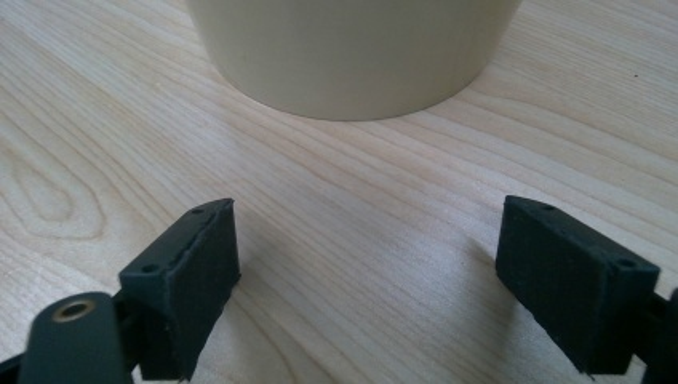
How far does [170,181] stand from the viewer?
117mm

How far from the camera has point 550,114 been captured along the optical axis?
13.1 cm

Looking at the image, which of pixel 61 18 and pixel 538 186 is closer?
pixel 538 186

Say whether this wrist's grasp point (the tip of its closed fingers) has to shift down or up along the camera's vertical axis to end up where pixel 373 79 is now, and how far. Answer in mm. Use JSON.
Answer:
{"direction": "up", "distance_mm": 43}

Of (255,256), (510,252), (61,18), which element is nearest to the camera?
(510,252)

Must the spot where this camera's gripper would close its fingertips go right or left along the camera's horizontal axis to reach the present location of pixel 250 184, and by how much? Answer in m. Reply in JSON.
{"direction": "left", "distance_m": 0.038}

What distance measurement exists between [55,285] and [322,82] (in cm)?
10.0

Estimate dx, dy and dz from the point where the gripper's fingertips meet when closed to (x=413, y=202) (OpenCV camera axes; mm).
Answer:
(16, -3, 1)

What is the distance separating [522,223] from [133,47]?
6.51 inches

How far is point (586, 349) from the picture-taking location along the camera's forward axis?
2.46 inches

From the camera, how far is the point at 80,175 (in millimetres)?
119

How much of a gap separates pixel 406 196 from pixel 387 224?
12 millimetres

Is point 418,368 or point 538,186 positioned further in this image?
point 538,186

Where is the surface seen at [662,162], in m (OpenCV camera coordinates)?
(0.113, -0.010, 0.120)

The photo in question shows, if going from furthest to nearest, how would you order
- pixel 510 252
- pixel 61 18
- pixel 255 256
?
pixel 61 18
pixel 255 256
pixel 510 252

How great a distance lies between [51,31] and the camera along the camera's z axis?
156 millimetres

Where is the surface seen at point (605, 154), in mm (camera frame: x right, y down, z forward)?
(94, -13, 122)

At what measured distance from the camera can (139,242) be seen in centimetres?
10.7

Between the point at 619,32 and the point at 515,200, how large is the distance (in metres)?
0.129

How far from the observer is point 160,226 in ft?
0.359

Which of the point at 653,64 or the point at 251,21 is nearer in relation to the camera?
the point at 251,21

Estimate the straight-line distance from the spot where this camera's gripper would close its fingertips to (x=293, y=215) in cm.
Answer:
2.3

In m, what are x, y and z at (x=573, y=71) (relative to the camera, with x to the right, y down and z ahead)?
(0.097, -0.050, 0.142)

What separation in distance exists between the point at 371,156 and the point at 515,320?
67 millimetres

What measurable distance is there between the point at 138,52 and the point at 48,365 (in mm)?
143

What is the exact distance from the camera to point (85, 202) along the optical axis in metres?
0.114

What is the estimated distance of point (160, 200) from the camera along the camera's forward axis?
11.4cm
